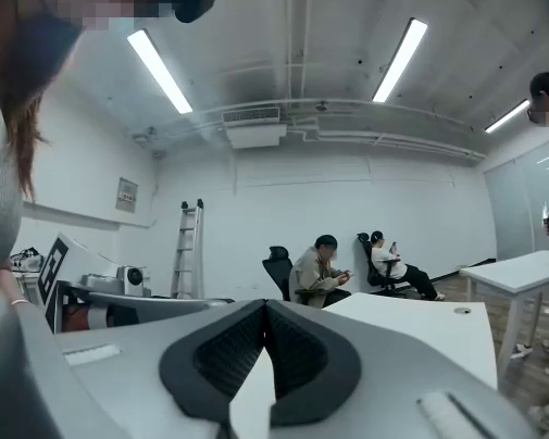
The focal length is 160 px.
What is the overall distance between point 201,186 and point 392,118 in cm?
375.9

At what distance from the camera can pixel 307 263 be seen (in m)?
1.39

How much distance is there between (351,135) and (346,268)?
2086 mm

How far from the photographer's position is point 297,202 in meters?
2.63

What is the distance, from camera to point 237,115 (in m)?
2.02

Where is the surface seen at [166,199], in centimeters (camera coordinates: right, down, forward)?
(-201.3, -38.0, 272.0)

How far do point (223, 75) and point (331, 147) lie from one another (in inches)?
82.80

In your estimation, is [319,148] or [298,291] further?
[319,148]

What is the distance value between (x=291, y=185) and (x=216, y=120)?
1.63 metres

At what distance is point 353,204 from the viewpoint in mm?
2588

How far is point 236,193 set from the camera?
270.1cm

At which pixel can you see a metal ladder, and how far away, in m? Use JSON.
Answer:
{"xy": [188, 248], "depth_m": 2.456}

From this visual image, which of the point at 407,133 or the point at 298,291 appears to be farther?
the point at 407,133

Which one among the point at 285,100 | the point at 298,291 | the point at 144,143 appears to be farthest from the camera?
the point at 144,143

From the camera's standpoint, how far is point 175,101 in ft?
4.82

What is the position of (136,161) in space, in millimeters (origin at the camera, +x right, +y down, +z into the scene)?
(-2425, -1036, 2269)

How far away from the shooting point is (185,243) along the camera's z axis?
2530mm

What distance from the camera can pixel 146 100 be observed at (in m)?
1.68
